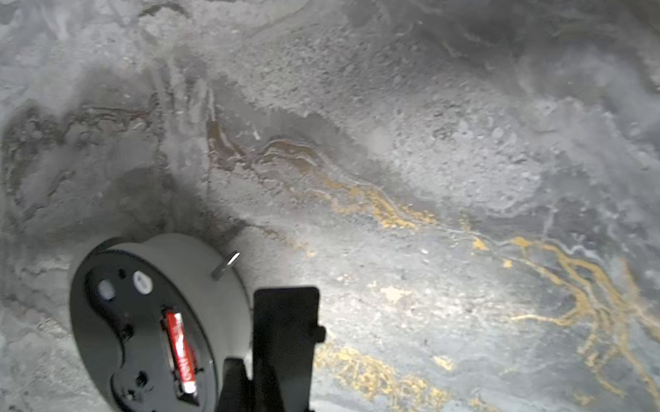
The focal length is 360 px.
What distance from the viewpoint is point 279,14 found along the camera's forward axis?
0.18 m

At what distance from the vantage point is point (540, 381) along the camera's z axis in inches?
7.55

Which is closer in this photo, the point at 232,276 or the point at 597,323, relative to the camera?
the point at 597,323

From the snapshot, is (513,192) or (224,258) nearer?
(513,192)

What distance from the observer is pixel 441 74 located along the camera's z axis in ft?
0.55

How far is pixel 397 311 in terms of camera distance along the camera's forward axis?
203 mm

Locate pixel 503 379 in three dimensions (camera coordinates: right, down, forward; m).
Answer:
(0.078, 0.076, 0.196)

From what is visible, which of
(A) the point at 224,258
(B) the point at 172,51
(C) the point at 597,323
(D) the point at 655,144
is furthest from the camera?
(A) the point at 224,258

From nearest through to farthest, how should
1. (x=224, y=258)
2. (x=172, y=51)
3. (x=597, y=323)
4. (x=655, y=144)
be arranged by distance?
(x=655, y=144)
(x=597, y=323)
(x=172, y=51)
(x=224, y=258)

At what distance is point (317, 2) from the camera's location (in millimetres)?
171

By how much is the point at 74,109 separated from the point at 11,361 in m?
0.33

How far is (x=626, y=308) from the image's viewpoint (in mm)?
174

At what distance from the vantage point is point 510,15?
0.15 meters

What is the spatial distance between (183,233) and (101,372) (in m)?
0.10

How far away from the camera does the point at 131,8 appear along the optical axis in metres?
0.20

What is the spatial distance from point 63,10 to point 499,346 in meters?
0.32

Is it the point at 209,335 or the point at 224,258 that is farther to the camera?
the point at 224,258

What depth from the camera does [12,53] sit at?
0.24 metres

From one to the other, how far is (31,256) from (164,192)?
7.68 inches

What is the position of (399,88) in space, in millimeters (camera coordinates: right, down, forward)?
(29, -51, 172)

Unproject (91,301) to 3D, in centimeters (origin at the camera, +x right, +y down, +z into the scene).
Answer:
(-14.9, 5.6, 20.3)

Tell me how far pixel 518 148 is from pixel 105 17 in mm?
244

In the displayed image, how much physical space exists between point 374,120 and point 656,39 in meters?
0.10
